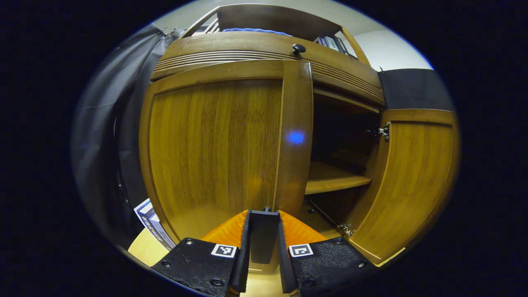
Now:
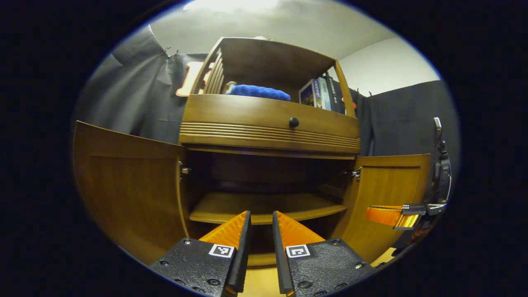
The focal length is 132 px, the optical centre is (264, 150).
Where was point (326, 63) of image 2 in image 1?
[333, 28]
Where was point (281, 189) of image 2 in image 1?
hidden
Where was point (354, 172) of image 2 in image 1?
[381, 129]
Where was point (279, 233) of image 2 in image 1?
on the gripper
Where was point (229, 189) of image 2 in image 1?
hidden
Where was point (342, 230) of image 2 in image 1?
[365, 211]
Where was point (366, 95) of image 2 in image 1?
[376, 70]
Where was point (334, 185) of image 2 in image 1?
[354, 150]
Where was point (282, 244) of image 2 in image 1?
on the gripper
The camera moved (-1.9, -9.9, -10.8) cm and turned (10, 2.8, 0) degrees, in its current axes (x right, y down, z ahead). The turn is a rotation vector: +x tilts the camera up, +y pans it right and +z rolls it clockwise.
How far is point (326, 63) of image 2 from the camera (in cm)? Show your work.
Same point in image 1: (333, 28)
Lens distortion: too large to triangulate
Depth ≈ 46.7 cm
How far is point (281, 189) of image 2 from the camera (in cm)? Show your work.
Same point in image 1: hidden, so can't triangulate
Depth ≈ 64.8 cm
